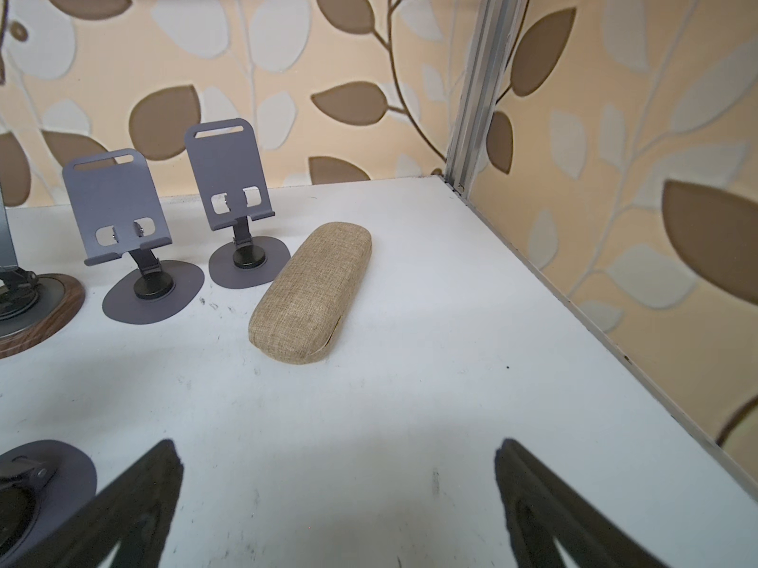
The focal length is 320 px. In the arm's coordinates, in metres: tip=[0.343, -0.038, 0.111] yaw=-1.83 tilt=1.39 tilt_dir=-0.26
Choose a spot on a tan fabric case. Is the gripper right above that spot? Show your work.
Tan fabric case: pixel (312, 290)
Spot straight below the gripper: (337, 567)
Offset right in the image ≈ -0.017 m
Offset up in the image ≈ 0.147 m
Image right, in the arm's axes = (cos(yaw), sin(yaw)) = (cos(-1.83), sin(-1.83)) = (-0.256, -0.967)
Image up, in the arm's axes = (-sin(yaw), cos(yaw)) = (0.967, -0.256)
Move = offset right × image right + offset up × image up = -0.017 × (-0.256, -0.967) + 0.147 × (0.967, -0.256) = (0.147, -0.021) m
New position = tip + move = (0.343, -0.038) + (0.147, -0.021) = (0.490, -0.059) m
Distance to move = √(0.147² + (-0.021)²) = 0.148 m
Lined up (within 0.02 m)? 0.148 ≥ 0.02, so no
